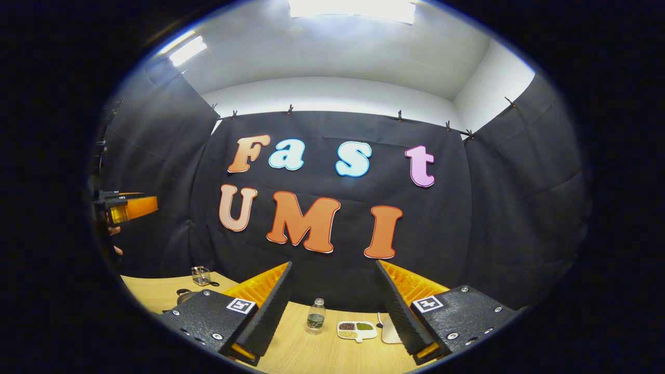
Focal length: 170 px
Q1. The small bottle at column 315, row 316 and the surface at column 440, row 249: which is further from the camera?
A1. the surface at column 440, row 249

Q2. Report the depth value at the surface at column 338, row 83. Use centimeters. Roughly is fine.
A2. ~194 centimeters

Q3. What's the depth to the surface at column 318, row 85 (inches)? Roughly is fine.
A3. ~75 inches

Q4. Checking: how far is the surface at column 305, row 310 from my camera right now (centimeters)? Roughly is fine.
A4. ~57 centimeters

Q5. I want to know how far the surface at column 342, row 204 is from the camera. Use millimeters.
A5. ~784 millimeters

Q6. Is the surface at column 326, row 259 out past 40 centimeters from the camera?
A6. yes

